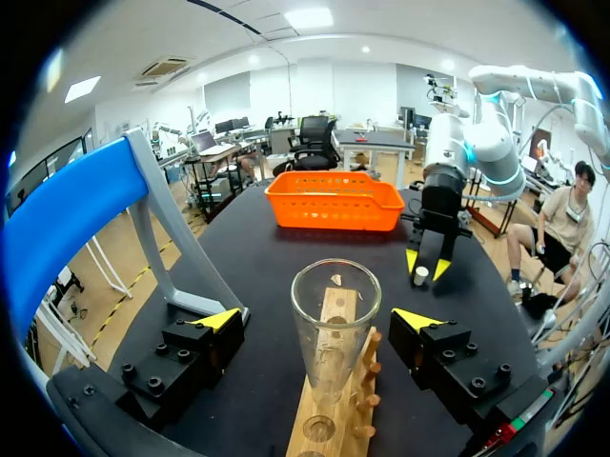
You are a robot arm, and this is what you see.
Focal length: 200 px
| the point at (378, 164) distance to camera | 3.68 m |
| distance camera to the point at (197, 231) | 1.92 m |
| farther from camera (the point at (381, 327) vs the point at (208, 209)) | the point at (208, 209) |
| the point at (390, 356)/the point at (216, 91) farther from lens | the point at (216, 91) |
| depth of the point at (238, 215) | 0.51 m |
